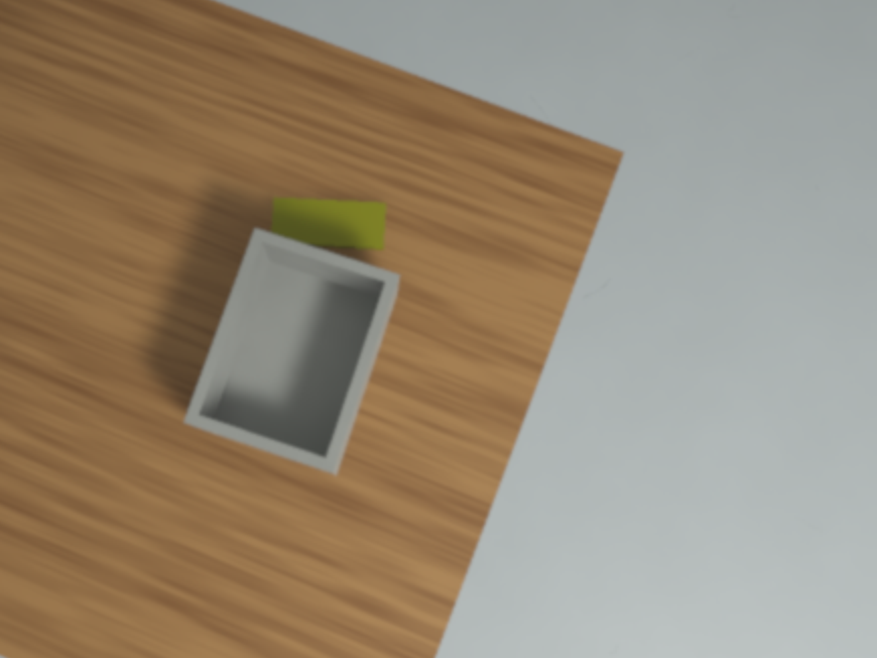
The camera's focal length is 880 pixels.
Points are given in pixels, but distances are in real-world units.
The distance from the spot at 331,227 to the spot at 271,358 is 8 centimeters.
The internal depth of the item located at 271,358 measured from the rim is 4 centimeters.
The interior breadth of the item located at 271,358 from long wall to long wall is 6 centimeters.
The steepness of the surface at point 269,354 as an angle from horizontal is 0 degrees.
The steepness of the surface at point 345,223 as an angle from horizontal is 0 degrees.
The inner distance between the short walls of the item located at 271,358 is 9 centimeters.
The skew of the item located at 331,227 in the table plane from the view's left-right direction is 2 degrees.
